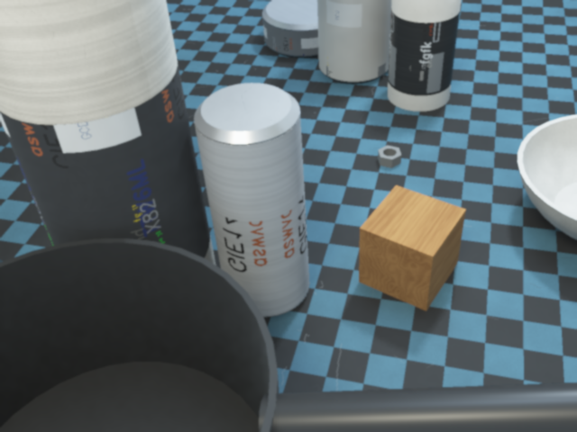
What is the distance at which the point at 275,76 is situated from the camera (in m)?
0.613

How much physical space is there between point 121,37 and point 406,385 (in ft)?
0.748

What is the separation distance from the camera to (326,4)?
55.3 cm

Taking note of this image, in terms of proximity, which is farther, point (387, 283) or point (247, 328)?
point (387, 283)

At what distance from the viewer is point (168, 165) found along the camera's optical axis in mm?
321

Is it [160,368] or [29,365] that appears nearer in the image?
[29,365]

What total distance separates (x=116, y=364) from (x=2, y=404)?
6.1 centimetres

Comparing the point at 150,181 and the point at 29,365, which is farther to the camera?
the point at 29,365

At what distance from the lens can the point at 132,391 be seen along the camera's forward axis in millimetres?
357

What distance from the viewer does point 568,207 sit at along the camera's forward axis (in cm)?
44.8

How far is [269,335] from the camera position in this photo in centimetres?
26.6

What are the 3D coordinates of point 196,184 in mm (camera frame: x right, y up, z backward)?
(-50, 17, -354)

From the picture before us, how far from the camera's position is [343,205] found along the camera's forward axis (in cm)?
46.9

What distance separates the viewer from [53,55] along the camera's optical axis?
0.262m

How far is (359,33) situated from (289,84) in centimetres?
8.1

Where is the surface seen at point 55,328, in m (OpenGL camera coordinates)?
(-0.121, -0.059, -0.341)

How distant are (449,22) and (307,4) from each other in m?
0.185
